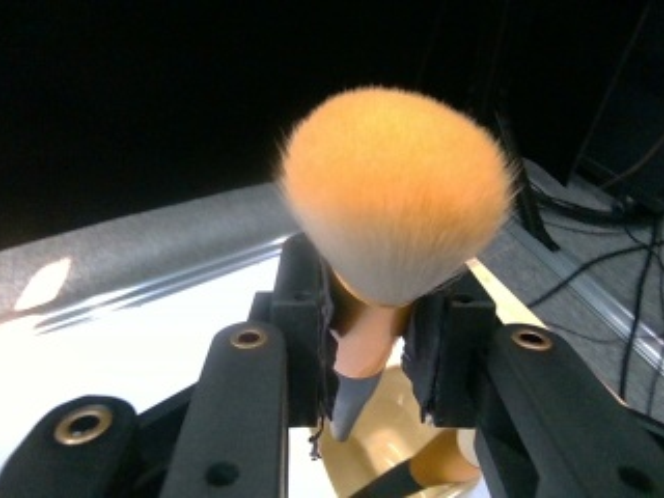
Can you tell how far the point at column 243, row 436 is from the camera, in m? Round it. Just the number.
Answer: 0.05
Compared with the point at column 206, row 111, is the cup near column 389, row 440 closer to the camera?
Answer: Yes
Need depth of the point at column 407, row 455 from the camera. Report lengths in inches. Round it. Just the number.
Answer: 13
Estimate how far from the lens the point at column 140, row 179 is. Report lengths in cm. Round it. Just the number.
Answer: 118
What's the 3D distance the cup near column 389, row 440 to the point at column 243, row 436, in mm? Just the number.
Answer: 304
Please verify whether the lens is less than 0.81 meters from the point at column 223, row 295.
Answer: Yes
